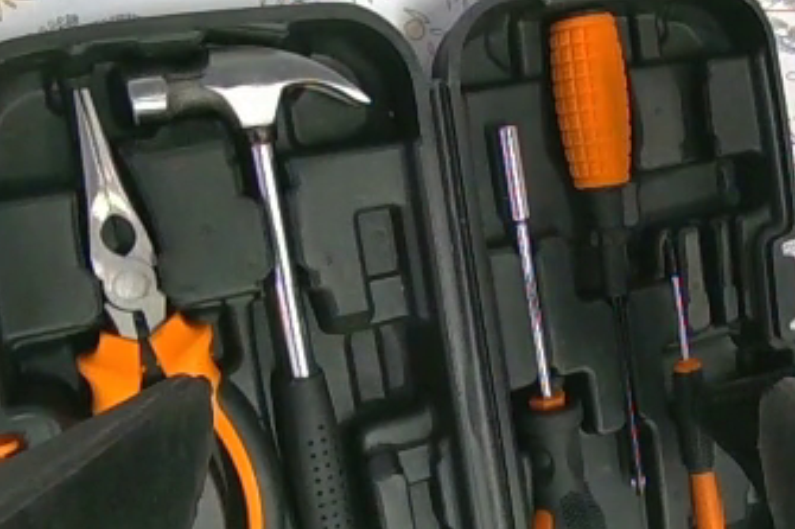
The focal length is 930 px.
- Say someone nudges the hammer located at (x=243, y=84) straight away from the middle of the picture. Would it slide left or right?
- Left.
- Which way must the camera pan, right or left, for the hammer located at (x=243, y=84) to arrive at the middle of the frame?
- Left.
